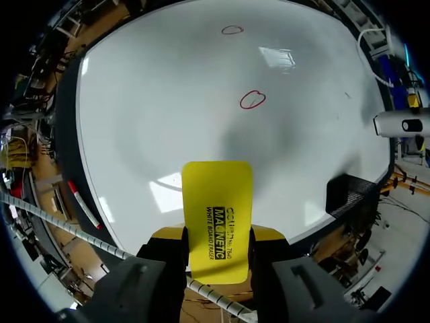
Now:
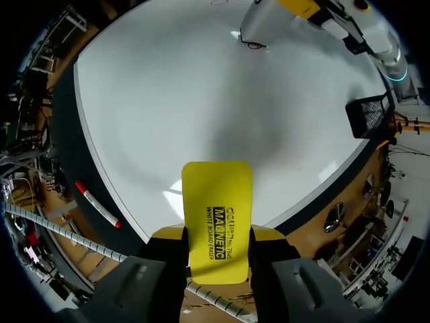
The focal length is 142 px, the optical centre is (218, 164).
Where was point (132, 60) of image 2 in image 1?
[125, 89]
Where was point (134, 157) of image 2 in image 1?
[116, 186]
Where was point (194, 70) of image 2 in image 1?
[175, 124]
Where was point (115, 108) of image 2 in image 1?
[105, 136]
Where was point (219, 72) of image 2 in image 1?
[198, 132]
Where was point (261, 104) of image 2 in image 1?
hidden
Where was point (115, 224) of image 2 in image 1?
[96, 226]
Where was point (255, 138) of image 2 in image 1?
hidden
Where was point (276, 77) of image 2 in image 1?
[257, 147]
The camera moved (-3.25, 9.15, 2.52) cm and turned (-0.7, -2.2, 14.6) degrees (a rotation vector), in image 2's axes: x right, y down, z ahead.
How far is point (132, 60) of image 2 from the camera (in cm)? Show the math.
Same point in image 1: (125, 89)
Lens distortion: too large to triangulate
Depth by eye ≈ 16.1 cm
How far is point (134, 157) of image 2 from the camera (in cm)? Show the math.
Same point in image 1: (116, 186)
Lens distortion: too large to triangulate
Depth by eye ≈ 18.6 cm
